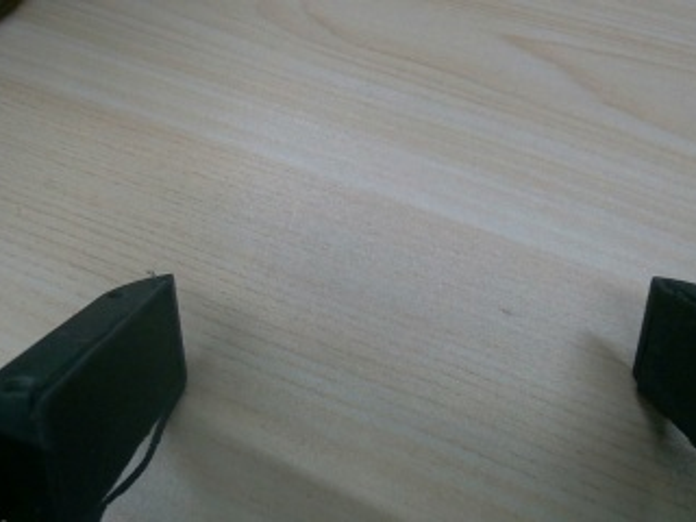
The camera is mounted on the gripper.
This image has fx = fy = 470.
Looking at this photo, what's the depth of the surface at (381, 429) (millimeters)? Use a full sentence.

The surface at (381, 429) lies at roughly 94 millimeters from the camera.

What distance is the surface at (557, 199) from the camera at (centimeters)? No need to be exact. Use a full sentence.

Relative to the camera, the surface at (557, 199) sits at a depth of 12 centimeters.

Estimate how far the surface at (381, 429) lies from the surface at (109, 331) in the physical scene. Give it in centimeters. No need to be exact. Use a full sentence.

The Euclidean distance from the surface at (109, 331) to the surface at (381, 429) measures 5 centimeters.

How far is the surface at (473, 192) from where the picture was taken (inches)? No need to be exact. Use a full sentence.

Relative to the camera, the surface at (473, 192) sits at a depth of 5 inches.

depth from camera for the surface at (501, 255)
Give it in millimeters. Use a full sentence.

The camera sees the surface at (501, 255) at a depth of 111 millimeters.

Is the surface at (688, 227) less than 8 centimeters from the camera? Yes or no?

no

